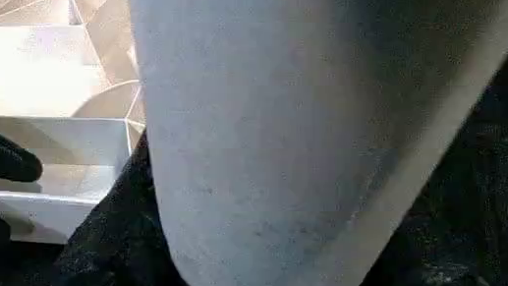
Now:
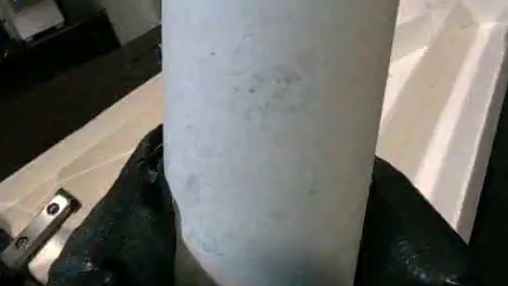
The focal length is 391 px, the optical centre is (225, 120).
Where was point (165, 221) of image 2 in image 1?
on the gripper
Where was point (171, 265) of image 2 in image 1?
on the gripper
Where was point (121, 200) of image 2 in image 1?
on the gripper
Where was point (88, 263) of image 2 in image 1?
on the gripper
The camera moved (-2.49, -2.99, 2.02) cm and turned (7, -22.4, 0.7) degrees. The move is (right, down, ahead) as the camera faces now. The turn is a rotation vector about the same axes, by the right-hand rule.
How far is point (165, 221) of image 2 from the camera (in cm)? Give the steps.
In image 1: it moves with the camera, so can't triangulate
Depth ≈ 7.2 cm
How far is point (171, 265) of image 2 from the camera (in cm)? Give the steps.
In image 1: it moves with the camera, so can't triangulate
Depth ≈ 7.4 cm
